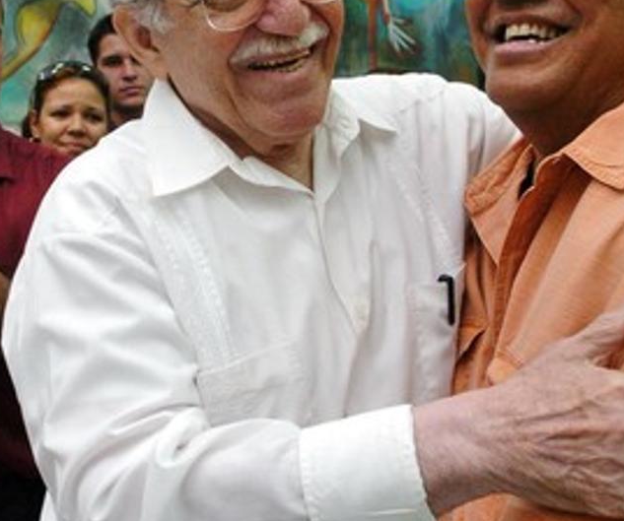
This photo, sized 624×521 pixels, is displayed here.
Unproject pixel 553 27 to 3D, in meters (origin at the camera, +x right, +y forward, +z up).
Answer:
(0.33, 1.76, 0.32)

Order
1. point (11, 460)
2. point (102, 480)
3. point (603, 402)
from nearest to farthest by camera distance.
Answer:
point (603, 402) < point (102, 480) < point (11, 460)

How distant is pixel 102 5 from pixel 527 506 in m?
6.88

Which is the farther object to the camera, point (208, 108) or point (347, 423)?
point (208, 108)

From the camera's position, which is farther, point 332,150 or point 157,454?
point 332,150

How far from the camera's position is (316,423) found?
5.76ft

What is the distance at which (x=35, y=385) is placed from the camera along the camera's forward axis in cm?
165

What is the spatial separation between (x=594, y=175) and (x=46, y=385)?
71cm

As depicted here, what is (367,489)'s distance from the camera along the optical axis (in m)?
1.41

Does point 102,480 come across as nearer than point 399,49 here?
Yes

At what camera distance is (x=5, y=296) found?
2778 millimetres

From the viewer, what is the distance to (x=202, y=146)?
182cm

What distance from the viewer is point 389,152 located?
6.68 ft

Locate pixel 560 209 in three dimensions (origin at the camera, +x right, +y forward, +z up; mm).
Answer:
(309, 1627, 64)

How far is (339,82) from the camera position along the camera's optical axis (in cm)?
222

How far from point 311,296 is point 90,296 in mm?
315

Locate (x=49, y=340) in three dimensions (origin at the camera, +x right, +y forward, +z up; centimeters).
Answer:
(-32, 163, -10)

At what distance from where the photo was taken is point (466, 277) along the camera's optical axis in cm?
195

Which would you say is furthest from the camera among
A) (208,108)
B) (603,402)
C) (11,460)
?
(11,460)

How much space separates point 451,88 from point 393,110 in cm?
21

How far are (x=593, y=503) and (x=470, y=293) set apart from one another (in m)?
0.67

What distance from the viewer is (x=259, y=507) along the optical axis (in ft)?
4.74

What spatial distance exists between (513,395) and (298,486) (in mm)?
256
